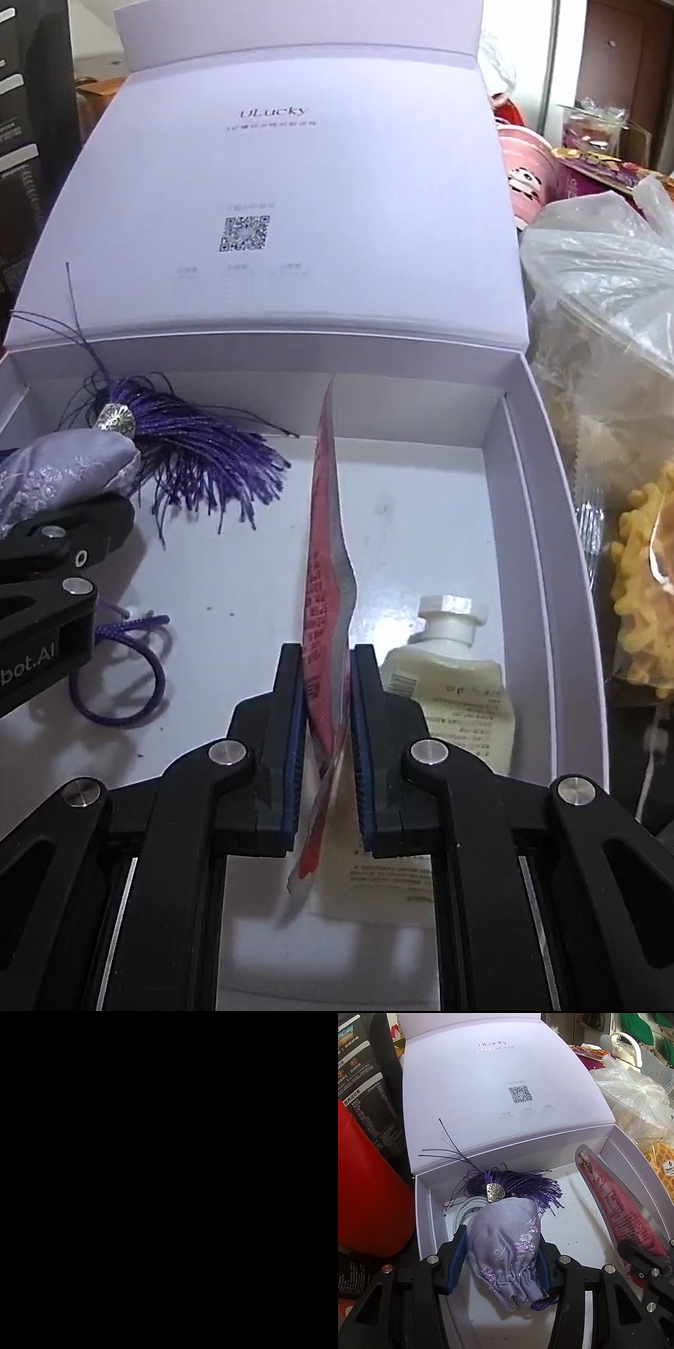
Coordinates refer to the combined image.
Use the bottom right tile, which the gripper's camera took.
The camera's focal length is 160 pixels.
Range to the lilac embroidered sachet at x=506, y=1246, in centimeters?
The camera is 8.3 cm from the lilac embroidered sachet at x=506, y=1246.
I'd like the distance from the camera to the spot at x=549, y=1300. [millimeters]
Estimated at 77 mm.
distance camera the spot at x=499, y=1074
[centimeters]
Looks like 13.1 cm.
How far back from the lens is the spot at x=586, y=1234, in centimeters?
Roughly 13.6 cm.
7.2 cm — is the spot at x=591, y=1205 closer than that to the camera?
no
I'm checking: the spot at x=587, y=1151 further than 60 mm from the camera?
yes
